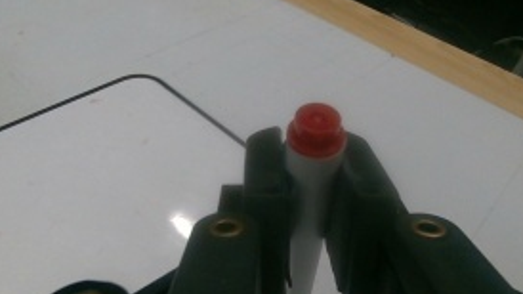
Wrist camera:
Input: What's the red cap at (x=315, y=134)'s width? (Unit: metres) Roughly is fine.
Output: 0.01m
